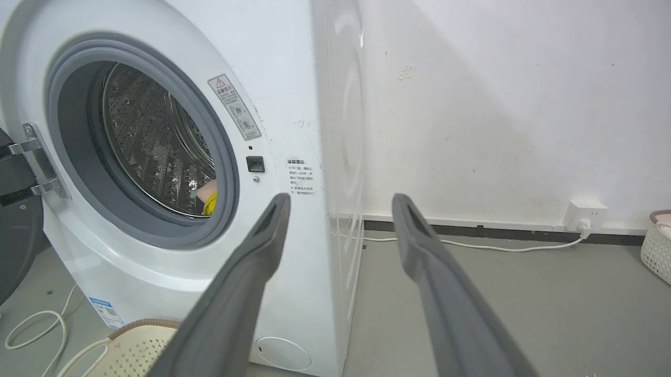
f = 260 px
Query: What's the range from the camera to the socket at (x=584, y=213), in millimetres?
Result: About 748 mm.
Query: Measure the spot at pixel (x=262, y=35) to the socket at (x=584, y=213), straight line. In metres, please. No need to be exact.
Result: About 1.00 m.
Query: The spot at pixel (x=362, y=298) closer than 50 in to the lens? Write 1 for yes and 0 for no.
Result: 1
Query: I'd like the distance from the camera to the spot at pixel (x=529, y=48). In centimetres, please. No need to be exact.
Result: About 62 cm.
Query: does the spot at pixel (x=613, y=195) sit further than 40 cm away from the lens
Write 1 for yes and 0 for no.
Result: 1
